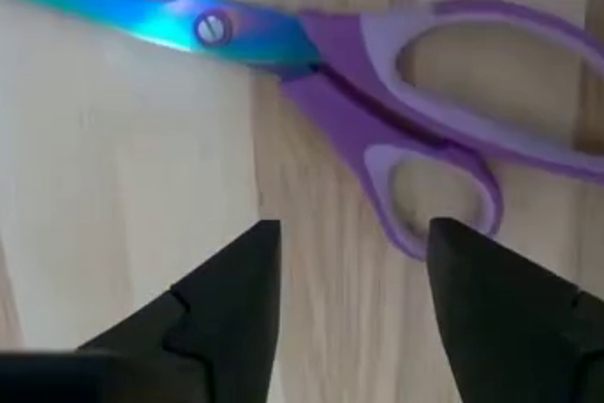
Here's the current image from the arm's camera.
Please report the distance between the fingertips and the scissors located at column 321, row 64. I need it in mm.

Around 60mm to the scissors located at column 321, row 64.

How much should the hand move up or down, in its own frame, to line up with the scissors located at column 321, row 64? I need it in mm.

It's 25mm up.

